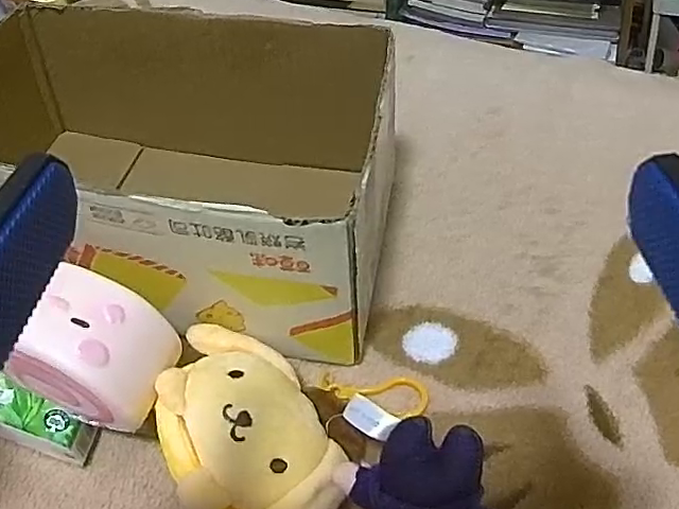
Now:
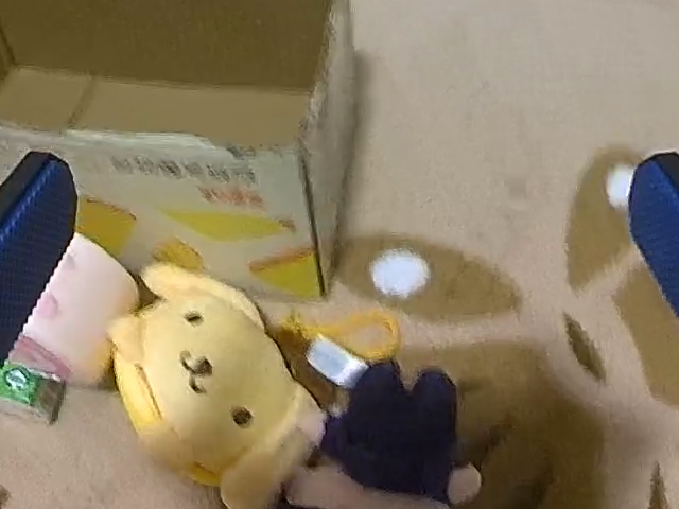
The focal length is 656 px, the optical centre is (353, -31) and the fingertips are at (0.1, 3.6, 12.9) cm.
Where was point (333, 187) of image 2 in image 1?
[372, 260]
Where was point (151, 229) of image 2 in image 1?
[199, 290]
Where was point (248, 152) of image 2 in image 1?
[299, 222]
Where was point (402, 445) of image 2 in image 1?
[430, 495]
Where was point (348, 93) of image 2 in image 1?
[388, 173]
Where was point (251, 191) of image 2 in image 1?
[300, 258]
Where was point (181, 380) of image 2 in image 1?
[221, 429]
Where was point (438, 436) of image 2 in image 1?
[464, 487]
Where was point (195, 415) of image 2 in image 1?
[233, 462]
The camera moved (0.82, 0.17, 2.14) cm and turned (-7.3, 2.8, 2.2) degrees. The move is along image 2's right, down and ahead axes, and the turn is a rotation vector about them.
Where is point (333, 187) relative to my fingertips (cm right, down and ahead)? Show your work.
Match in image 1: (372, 260)
Lens distortion: too large to triangulate
Estimated depth ≈ 28.7 cm
Right of the camera ≈ -0.9 cm
Down from the camera ≈ 9.9 cm
From the fingertips = (right, down, depth) − fingertips = (-0.9, 9.9, 28.7) − (0.1, 3.6, 12.9) = (-1.0, 6.3, 15.8) cm
Between the fingers? no
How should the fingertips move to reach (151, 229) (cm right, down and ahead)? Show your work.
Match in image 1: (199, 290)
Lens distortion: too large to triangulate
Estimated depth ≈ 25.2 cm
Right of the camera ≈ -8.5 cm
Down from the camera ≈ 11.0 cm
From the fingertips = (right, down, depth) − fingertips = (-8.5, 11.0, 25.2) − (0.1, 3.6, 12.9) = (-8.6, 7.4, 12.3) cm
Between the fingers? no
